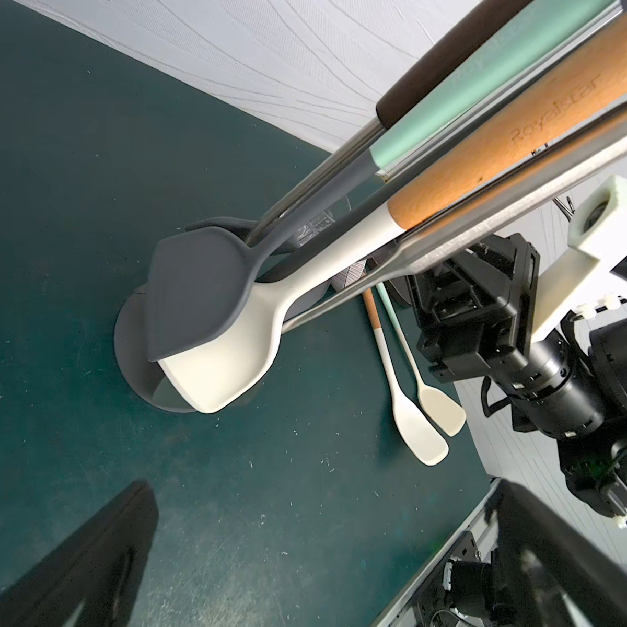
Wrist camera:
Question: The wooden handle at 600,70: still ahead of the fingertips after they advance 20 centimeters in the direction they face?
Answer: no

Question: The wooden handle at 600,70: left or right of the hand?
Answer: right

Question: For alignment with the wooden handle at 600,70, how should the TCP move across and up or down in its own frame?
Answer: right: 9.3 centimeters; up: 10.0 centimeters

